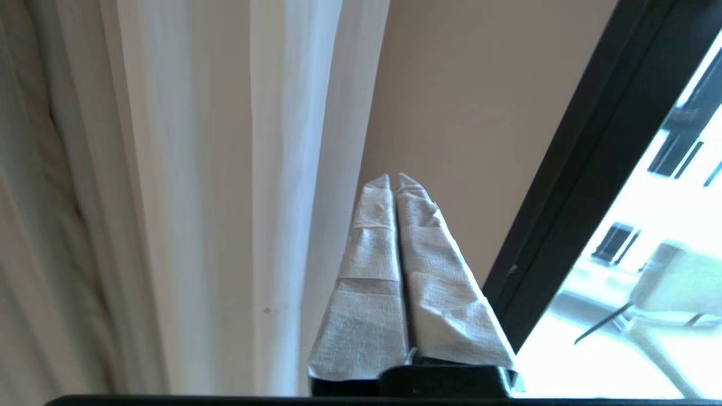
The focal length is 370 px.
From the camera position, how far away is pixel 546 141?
0.426 m

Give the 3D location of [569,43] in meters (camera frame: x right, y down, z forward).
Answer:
(0.214, -0.178, 0.379)

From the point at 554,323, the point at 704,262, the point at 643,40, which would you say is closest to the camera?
the point at 643,40

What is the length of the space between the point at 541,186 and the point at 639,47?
0.553 ft

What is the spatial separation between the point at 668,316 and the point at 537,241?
1.602 m

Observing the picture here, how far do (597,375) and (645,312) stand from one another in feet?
1.321

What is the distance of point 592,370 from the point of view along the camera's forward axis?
5.749 feet

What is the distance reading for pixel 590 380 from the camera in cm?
171.6

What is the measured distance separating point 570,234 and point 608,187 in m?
0.073

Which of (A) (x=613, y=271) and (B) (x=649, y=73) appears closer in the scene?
(B) (x=649, y=73)

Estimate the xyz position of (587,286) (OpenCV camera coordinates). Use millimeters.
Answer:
(1236, 390, 2035)

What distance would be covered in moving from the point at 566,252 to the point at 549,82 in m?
0.218

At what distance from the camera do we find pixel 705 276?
1500 millimetres

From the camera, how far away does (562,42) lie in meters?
0.382

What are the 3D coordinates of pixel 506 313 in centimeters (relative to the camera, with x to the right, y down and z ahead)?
(21.5, 14.8, 55.4)

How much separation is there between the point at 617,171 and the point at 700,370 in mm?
1502

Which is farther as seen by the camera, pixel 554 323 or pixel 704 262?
pixel 554 323

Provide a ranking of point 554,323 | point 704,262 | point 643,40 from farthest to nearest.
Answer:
point 554,323 > point 704,262 > point 643,40

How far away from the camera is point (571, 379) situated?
5.566 ft

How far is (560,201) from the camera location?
1.481ft

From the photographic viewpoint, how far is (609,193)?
0.432 metres

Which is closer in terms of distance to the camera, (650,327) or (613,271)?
(650,327)

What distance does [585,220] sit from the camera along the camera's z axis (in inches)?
17.80
